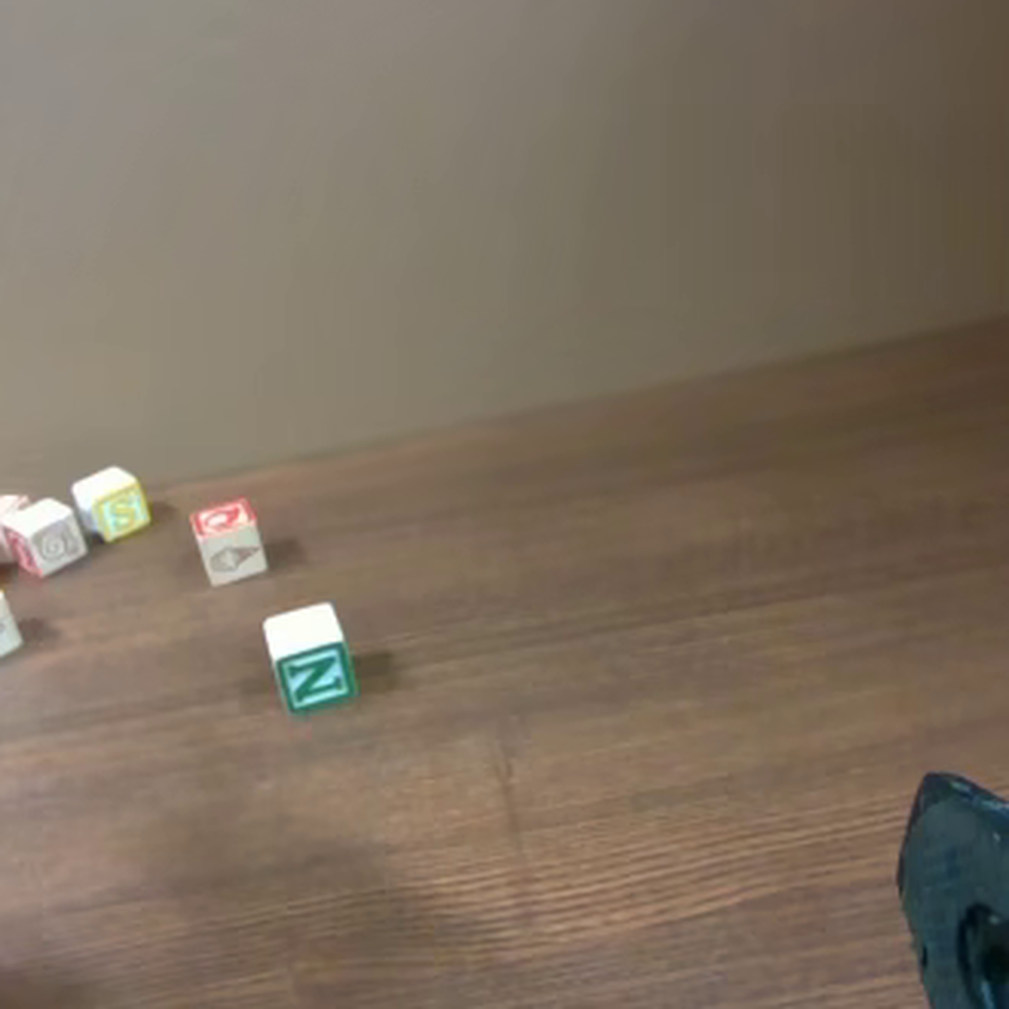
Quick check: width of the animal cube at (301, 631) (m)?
0.030 m

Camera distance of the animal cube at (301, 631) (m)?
0.408 m

